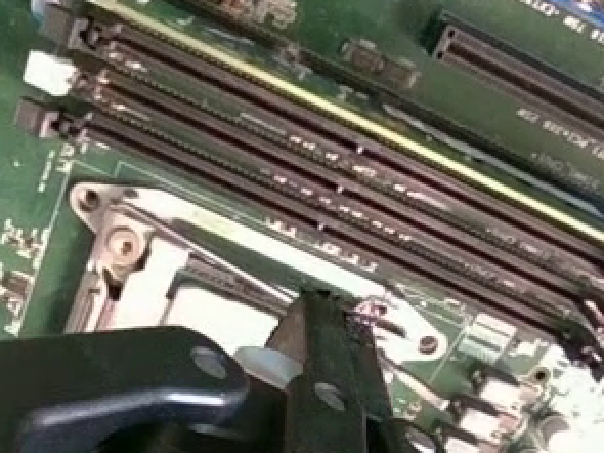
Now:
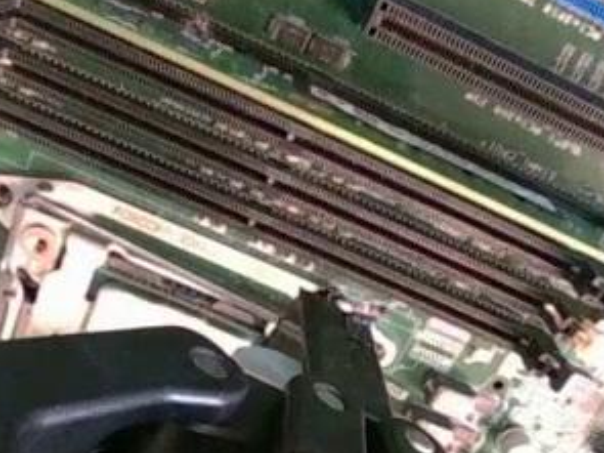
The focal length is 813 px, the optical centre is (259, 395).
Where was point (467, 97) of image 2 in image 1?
[520, 113]
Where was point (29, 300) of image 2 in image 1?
[113, 298]
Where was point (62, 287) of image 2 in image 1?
[144, 286]
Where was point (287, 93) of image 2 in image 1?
[365, 110]
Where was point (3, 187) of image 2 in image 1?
[91, 194]
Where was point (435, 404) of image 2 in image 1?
[482, 393]
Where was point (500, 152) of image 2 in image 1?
[548, 163]
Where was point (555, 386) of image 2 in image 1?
[596, 376]
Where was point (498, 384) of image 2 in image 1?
[540, 374]
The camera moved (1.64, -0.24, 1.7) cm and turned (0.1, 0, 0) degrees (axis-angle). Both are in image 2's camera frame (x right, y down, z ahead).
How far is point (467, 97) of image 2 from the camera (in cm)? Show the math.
In image 1: (520, 113)
Lens distortion: small
Without the rotation = (520, 113) rotated by (-0.1, 0, 0) degrees = (520, 115)
Parallax in x = 520 - 467 = 53 px
Pixels from centre = 520 - 259 = 261 px
Depth = (focal length · move right - pixels from centre · move ahead) / parallax = (813 · 1.64 - 261 · 1.7) / 53 = (1333.32 - 443.7) / 53 = 889.62 / 53 = 16.8 cm
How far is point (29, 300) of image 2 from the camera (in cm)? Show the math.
In image 1: (113, 298)
Lens distortion: small
Without the rotation = (113, 298) rotated by (-0.1, 0, 0) degrees = (113, 299)
Parallax in x = 113 - 29 = 84 px
Pixels from centre = 113 - 259 = -146 px
Depth = (focal length · move right - pixels from centre · move ahead) / parallax = (813 · 1.64 - (-146) · 1.7) / 84 = (1333.32 - (-248.2)) / 84 = 1581.52 / 84 = 18.8 cm
